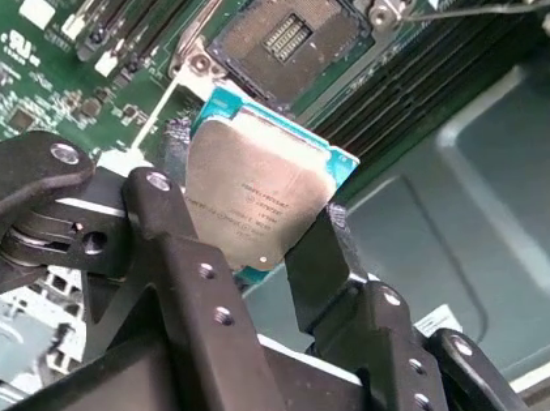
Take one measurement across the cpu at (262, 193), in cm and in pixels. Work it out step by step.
Actual size ≈ 4.2 cm
Edges: (188, 152), (312, 222)
Apparent size = √((312 - 188)² + (222 - 152)²) = 142 px
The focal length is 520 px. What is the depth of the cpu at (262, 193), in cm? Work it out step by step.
Depth = focal length · actual size / apparent size = 520 · 4.2 / 142 = 15.4 cm
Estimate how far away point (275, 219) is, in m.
0.15
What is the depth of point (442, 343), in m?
0.11
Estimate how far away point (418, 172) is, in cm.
26.2
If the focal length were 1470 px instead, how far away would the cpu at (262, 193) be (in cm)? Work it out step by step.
Depth = focal length · actual size / apparent size = 1470 · 4.2 / 142 = 43.5 cm
